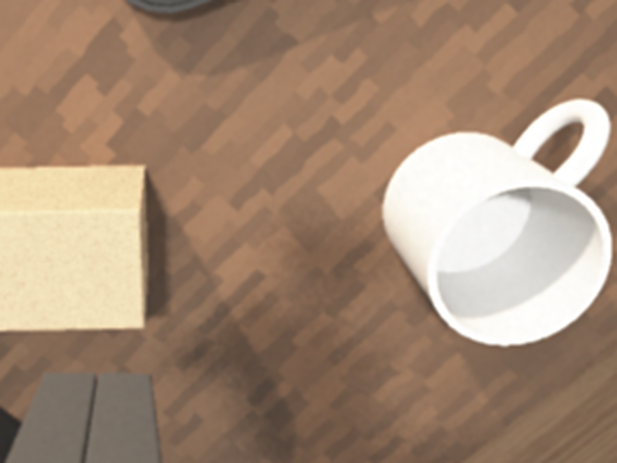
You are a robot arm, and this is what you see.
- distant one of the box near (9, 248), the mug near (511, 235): mug
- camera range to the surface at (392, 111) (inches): 17.2
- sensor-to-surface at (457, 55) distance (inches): 17.0
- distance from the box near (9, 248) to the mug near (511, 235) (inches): 10.8
